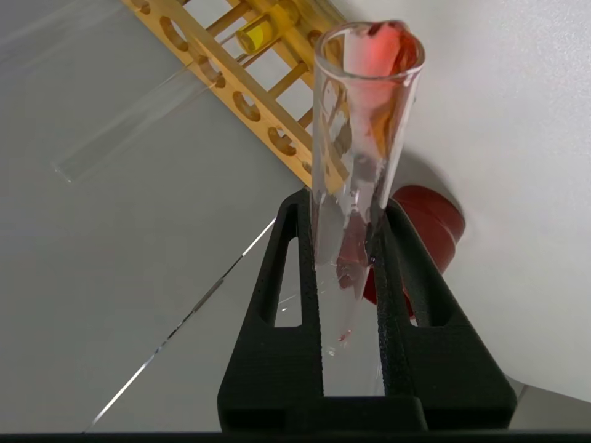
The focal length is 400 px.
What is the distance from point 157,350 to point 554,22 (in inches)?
16.29

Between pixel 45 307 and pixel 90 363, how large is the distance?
0.069 m

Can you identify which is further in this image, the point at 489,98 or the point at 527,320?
the point at 527,320

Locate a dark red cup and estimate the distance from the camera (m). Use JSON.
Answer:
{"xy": [437, 224], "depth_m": 0.315}

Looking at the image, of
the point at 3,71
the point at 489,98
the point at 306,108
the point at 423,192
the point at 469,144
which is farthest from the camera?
the point at 3,71

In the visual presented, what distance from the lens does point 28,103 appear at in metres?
0.394

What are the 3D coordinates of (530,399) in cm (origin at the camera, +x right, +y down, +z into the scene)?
(32.5, 24.6, 53.7)

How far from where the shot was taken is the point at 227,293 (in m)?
0.436

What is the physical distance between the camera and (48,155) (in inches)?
15.54

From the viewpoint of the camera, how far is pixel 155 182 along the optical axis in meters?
0.424

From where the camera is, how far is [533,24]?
18.3 centimetres

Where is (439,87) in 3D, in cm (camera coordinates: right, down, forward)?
(9.1, -8.5, 24.7)

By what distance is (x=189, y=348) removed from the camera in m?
0.419

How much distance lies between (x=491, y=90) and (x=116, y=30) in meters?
0.388

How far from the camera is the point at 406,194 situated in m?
0.338

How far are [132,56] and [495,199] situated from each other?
0.387 meters

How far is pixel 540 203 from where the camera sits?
0.263 meters

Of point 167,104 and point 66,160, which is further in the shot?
point 167,104
